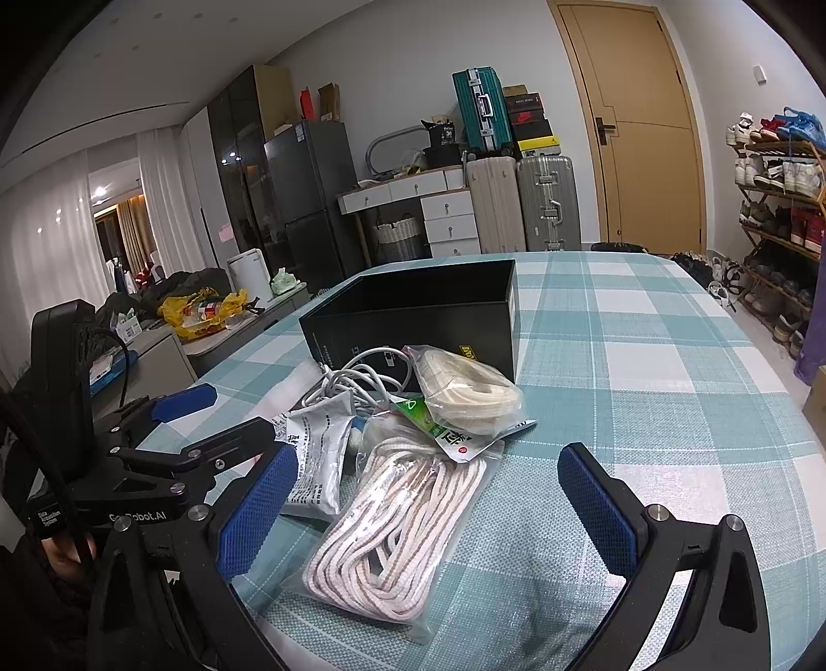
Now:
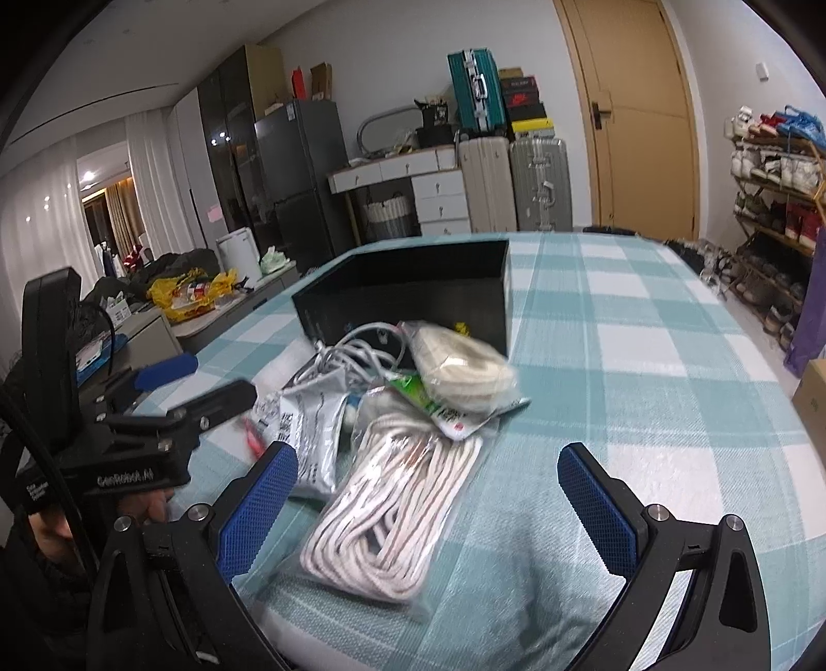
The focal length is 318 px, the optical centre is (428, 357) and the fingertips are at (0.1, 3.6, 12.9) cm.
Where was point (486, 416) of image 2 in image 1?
[490, 439]
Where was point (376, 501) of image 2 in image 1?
[379, 523]
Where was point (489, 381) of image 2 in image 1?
[494, 404]
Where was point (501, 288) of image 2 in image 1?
[506, 309]
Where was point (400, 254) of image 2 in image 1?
[407, 276]
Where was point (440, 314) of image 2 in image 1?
[446, 337]
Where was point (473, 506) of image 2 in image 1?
[477, 529]
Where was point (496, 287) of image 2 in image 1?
[502, 309]
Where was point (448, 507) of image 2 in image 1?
[450, 529]
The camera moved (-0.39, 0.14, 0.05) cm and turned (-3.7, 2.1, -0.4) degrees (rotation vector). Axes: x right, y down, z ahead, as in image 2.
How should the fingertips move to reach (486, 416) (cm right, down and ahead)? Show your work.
Same point in image 1: (490, 439)
Lens distortion: small
Corrected for the turn = (490, 439) rotated by (3.7, -2.1, 0.4) degrees = (477, 417)
Parallax in x = 477 - 486 = -9 px, too small to triangulate
Depth ≈ 16.4 cm
Right of the camera = (x - centre x) × depth / focal length = (486 - 428) × 16.4 / 318 = 3.0 cm
Down from the camera = (y - centre y) × depth / focal length = (416 - 357) × 16.4 / 318 = 3.0 cm
From the fingertips = (right, down, depth) - fingertips = (3.0, 3.0, 16.4) - (0.1, 3.6, 12.9) = (2.9, -0.6, 3.5) cm
Between the fingers? no
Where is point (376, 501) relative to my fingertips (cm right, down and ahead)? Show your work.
Same point in image 1: (379, 523)
Lens distortion: too large to triangulate
Depth ≈ 12.7 cm
Right of the camera ≈ -2.2 cm
Down from the camera ≈ 6.3 cm
From the fingertips = (right, down, depth) - fingertips = (-2.2, 6.3, 12.7) - (0.1, 3.6, 12.9) = (-2.3, 2.7, -0.2) cm
Between the fingers? no
